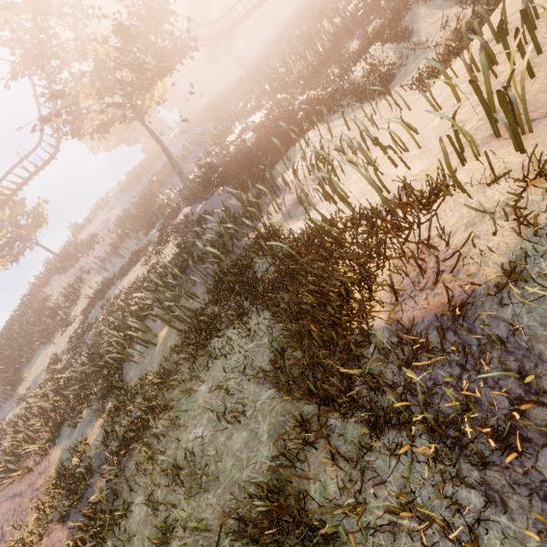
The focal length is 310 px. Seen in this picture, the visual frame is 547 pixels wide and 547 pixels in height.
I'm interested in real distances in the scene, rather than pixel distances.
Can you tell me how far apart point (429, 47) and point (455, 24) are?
887 mm

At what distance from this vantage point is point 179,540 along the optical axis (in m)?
4.26

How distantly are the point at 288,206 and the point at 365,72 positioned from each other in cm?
711

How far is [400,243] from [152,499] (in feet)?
18.7

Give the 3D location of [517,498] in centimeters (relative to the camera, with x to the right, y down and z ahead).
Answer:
(205, 189, 252)

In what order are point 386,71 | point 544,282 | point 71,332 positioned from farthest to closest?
1. point 71,332
2. point 386,71
3. point 544,282

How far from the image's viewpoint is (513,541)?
7.93 feet

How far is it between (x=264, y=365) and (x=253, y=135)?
62.8 feet

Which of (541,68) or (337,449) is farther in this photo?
(541,68)

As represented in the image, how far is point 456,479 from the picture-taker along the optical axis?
9.12 feet

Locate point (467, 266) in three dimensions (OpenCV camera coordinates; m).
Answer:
(2.16, -0.07, 3.41)

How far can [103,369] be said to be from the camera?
38.6 feet

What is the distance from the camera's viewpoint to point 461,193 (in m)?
4.05

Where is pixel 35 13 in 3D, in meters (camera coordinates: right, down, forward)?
(-12.66, -13.77, 16.93)

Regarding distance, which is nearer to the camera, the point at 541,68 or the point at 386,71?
the point at 541,68

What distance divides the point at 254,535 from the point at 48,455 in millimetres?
11383

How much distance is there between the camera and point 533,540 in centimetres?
236

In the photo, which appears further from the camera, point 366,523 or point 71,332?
point 71,332

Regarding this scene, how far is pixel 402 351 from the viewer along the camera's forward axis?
3.51 m

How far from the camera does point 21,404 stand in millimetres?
19617

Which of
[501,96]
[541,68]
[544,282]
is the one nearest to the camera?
[544,282]

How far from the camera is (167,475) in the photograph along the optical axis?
16.6 ft

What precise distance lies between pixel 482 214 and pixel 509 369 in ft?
5.68
